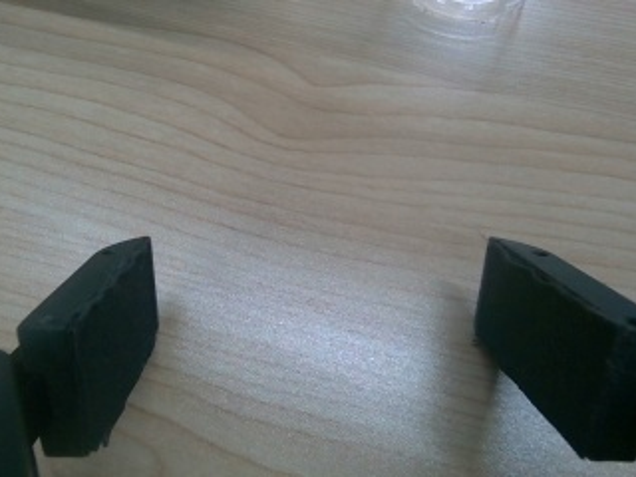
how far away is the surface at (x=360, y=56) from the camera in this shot About 15.3 centimetres.
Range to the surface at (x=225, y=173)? About 12.4 centimetres.
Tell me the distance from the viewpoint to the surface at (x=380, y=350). About 10.3 centimetres.
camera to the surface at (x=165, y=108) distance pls About 13.5 centimetres.
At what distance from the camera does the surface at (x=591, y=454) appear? About 6.8 centimetres.
